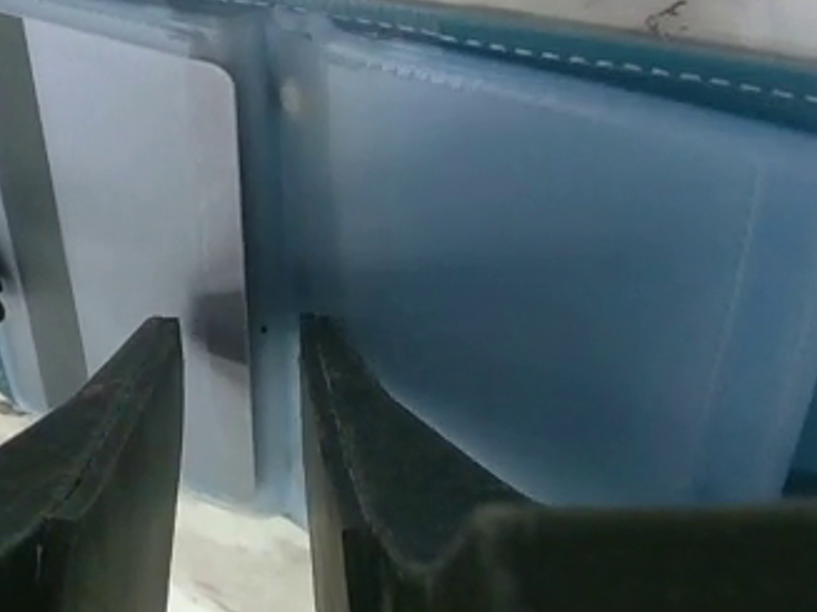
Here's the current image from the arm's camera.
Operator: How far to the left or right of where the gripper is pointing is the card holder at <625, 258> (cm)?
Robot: 4.5 centimetres to the right
